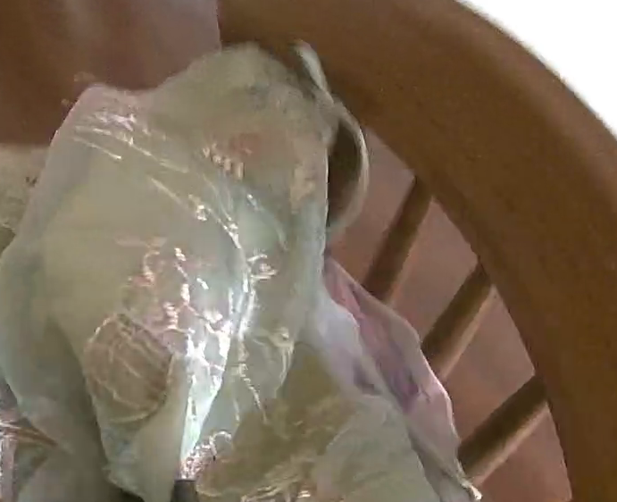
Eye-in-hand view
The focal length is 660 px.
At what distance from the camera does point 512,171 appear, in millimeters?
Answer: It's about 206 millimeters away.
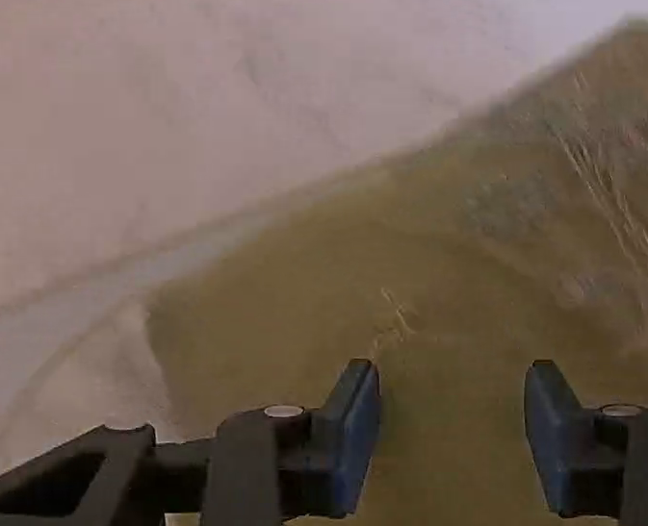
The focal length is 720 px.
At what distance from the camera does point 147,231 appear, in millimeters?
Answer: It's about 278 millimeters away.
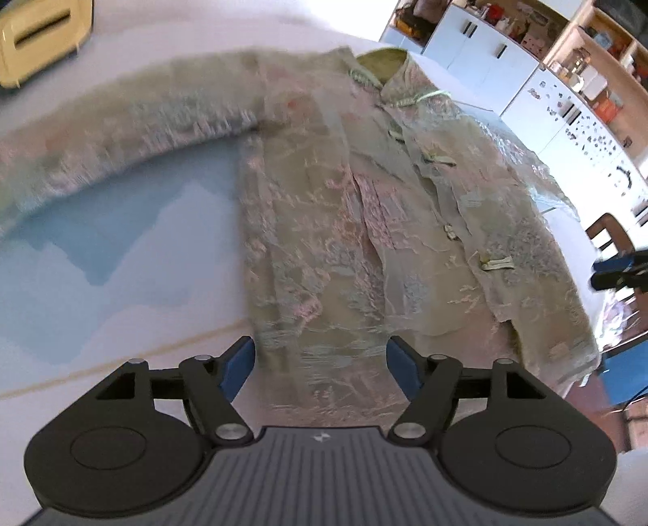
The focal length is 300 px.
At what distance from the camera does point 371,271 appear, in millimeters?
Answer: It's about 194 millimeters away.
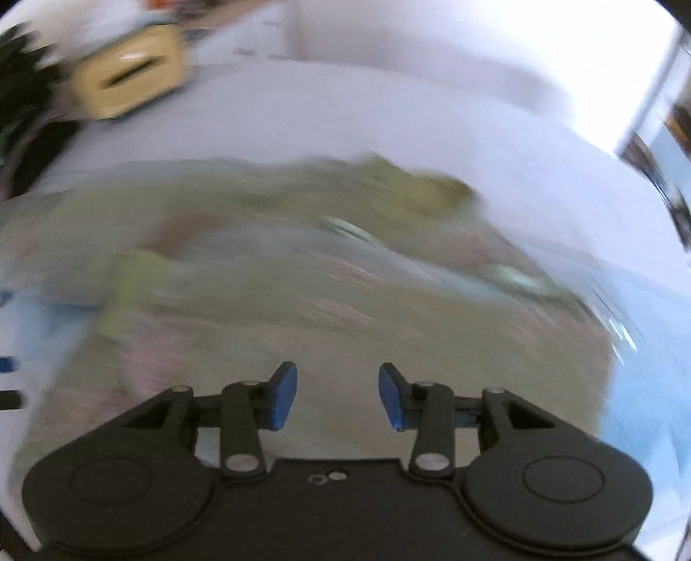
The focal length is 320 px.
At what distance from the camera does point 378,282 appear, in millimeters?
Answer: It's about 228 millimeters away.
